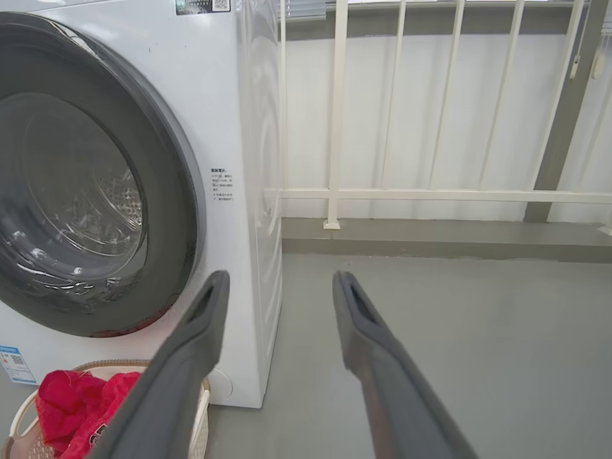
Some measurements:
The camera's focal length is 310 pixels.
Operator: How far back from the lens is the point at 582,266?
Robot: 116.6cm
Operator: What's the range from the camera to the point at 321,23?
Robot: 110.9cm
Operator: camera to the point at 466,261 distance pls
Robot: 121.0cm
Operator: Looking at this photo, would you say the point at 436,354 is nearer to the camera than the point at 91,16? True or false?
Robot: false
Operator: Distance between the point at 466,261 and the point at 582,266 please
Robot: 38.1cm
